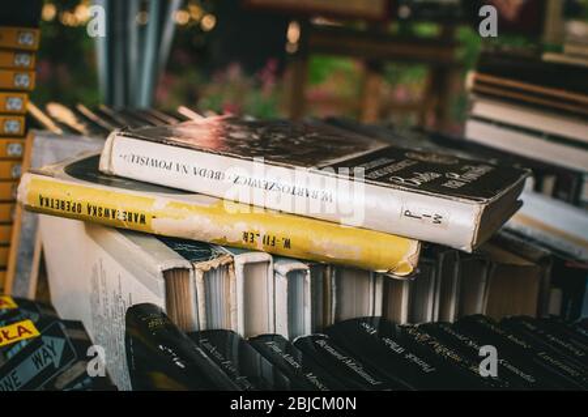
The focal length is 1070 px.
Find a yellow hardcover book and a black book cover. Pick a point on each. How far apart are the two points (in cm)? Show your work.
Yellow hardcover book: at (207, 217), depth ≈ 48.9 cm
Black book cover: at (339, 156), depth ≈ 52.4 cm
Difference across the image ≈ 6.9 cm
Depth difference = 52.4 - 48.9 = 3.5 cm
Total distance = sqrt(difference across the image^2 + depth difference^2) = sqrt(6.9^2 + 3.5^2) = 7.7 cm
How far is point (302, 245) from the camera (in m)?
0.480
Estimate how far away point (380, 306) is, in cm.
50.8
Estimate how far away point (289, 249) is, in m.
0.482
